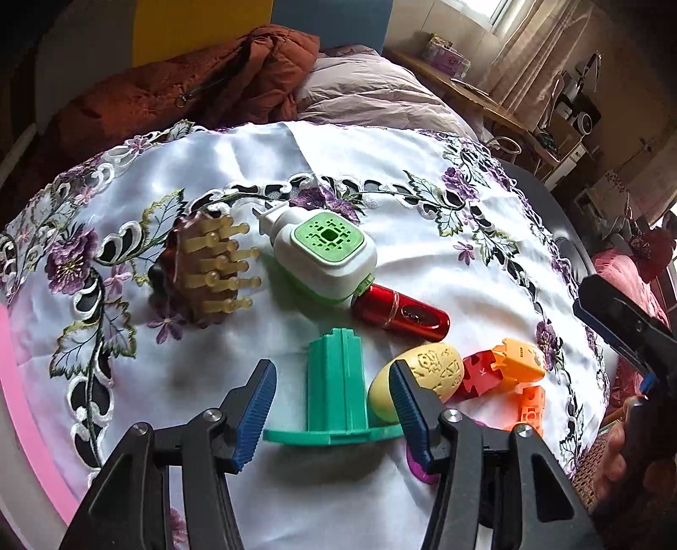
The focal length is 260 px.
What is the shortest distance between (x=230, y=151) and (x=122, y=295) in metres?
0.17

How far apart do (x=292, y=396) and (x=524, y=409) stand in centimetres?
20.0

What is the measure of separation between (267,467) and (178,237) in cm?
12.8

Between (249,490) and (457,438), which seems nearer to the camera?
(457,438)

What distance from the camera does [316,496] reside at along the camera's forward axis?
0.12 m

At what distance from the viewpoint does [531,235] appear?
0.31 m

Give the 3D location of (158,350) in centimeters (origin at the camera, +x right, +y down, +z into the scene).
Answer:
(-10.4, 3.3, 12.7)

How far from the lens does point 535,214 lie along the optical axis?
0.35 metres

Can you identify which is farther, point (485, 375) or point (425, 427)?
point (485, 375)

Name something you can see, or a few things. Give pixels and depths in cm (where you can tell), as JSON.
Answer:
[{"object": "pink tray", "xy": [21, 398]}, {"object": "embroidered tablecloth", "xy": [237, 161], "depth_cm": 20.8}, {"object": "red cylinder", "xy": [400, 313], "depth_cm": 16.2}, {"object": "brown bristled brush", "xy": [203, 271], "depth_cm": 11.2}]

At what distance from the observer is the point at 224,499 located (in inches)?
1.77

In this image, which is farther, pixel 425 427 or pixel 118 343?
pixel 118 343

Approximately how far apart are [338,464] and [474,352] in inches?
5.50

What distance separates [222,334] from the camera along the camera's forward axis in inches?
5.67

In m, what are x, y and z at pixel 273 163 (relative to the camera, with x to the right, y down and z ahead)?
(-0.056, -0.124, 0.217)

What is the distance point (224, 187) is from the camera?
0.19 m

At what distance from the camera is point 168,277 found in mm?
102

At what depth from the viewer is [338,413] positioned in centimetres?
11.4
